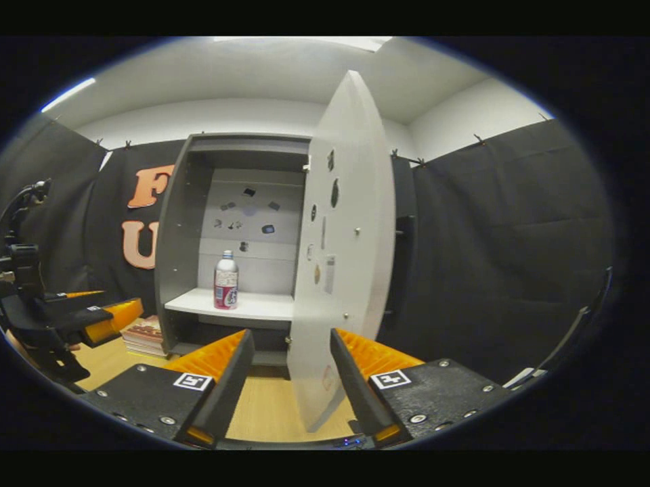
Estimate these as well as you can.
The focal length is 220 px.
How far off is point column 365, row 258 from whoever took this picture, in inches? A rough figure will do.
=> Approximately 7 inches.
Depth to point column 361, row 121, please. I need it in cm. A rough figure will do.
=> Around 20 centimetres.
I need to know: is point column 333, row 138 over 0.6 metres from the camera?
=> No.
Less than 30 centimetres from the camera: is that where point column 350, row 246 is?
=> Yes.
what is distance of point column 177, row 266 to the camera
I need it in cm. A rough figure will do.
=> Estimated at 56 centimetres.
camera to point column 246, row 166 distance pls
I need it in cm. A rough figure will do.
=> That's 77 centimetres.
